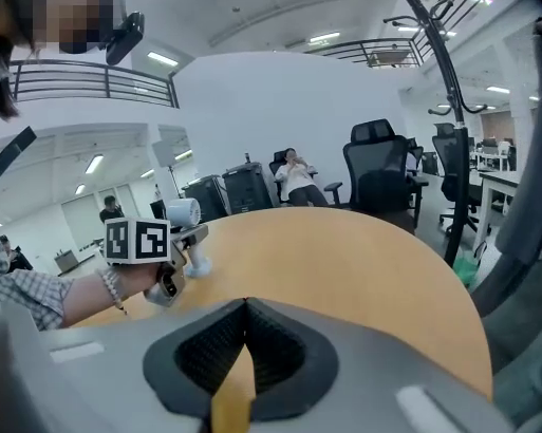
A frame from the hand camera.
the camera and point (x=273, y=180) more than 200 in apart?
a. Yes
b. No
b
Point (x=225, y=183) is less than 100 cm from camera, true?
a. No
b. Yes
a
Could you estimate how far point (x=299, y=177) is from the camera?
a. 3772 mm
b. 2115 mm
b
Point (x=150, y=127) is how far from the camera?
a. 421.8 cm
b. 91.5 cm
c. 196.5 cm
c
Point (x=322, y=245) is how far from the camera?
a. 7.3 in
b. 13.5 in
b
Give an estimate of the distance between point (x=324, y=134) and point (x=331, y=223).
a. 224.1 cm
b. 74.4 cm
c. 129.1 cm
a
